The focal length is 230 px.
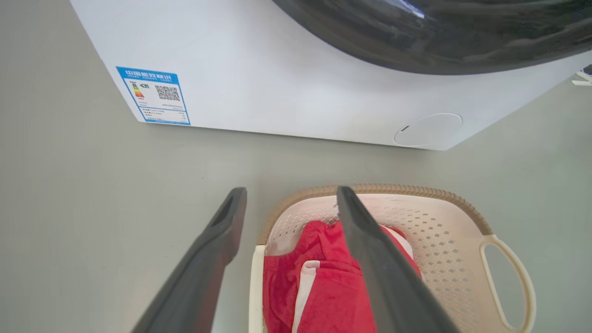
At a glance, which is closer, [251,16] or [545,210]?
[251,16]

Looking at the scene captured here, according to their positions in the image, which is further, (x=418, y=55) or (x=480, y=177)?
(x=480, y=177)

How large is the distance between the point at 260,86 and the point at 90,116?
0.314 meters

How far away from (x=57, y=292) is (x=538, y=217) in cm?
84.9

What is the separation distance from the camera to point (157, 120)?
332 millimetres

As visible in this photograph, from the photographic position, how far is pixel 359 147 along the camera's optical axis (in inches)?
17.13

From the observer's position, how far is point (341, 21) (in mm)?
169

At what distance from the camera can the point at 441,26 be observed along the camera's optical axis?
17.3cm

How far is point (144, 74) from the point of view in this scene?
251mm

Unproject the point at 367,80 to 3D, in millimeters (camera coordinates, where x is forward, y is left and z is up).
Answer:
(262, -85, 94)

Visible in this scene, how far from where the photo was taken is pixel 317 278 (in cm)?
28.0

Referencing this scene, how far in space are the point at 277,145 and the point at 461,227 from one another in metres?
0.297

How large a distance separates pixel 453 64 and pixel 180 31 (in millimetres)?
249

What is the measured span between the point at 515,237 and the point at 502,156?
20.0 centimetres

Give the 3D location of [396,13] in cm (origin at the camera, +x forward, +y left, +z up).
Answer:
(16.6, -7.7, 11.1)

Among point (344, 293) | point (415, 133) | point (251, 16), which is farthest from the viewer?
point (415, 133)

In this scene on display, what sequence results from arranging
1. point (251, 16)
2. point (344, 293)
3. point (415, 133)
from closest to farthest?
point (251, 16)
point (344, 293)
point (415, 133)

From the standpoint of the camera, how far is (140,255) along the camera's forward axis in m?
0.292

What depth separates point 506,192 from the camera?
1.560ft

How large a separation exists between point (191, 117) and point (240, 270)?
0.754 feet

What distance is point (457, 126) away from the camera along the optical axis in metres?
0.365

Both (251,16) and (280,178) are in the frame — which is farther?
(280,178)

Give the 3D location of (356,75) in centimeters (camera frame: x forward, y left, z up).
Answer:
(25.4, -7.1, 9.6)
